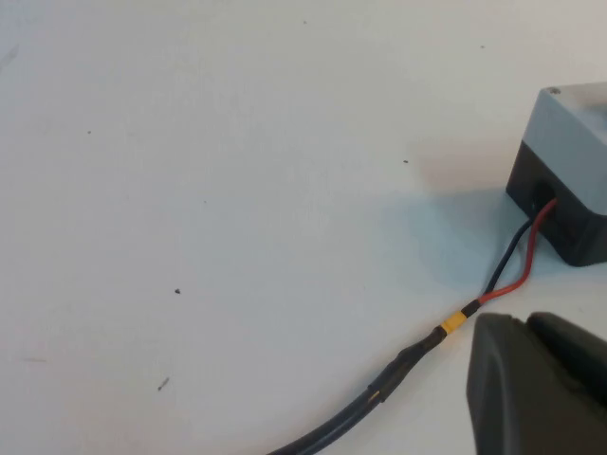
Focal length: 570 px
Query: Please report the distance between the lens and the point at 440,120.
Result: It's roughly 40.7 cm from the lens.
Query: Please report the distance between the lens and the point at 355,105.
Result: It's roughly 42.0 cm from the lens.
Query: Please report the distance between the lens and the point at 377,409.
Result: It's roughly 24.1 cm from the lens.
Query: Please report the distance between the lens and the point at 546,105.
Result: It's roughly 29.7 cm from the lens.
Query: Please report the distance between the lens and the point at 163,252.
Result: It's roughly 30.9 cm from the lens.
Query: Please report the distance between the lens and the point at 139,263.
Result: It's roughly 30.3 cm from the lens.
